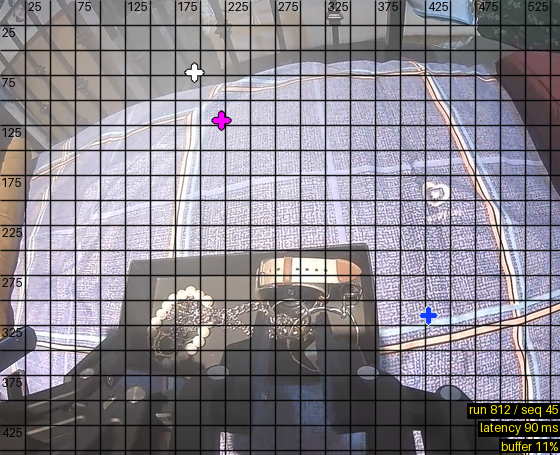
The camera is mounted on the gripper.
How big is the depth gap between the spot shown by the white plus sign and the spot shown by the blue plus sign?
39.6 cm.
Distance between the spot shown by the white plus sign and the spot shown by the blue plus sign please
68.7 cm.
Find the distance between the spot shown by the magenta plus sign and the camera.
33.3 cm.
